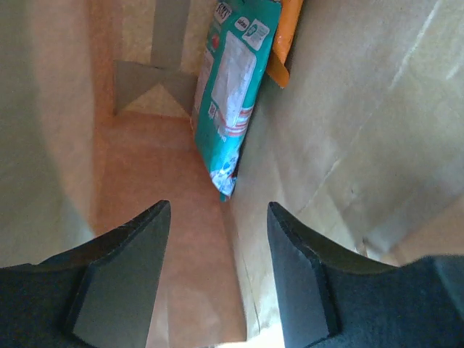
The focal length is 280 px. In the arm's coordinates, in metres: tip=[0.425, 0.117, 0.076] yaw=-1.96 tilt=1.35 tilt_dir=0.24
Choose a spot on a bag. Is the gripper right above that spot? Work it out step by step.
Bag: pixel (243, 25)
Where the gripper would land: (311, 206)
Error right in the image ≈ -0.046 m
Error up in the image ≈ 0.131 m
Image right, in the arm's axes = (cos(yaw), sin(yaw)) = (cos(-1.96), sin(-1.96)) = (-0.379, -0.925)
Image up, in the arm's axes = (-sin(yaw), cos(yaw)) = (0.925, -0.379)
Move = error right × image right + error up × image up = -0.046 × (-0.379, -0.925) + 0.131 × (0.925, -0.379) = (0.139, -0.007) m
Goal = tip + move = (0.425, 0.117) + (0.139, -0.007) = (0.564, 0.110) m
Distance to move = √(0.139² + (-0.007)²) = 0.139 m
Lined up (within 0.02 m)? 0.139 ≥ 0.02, so no
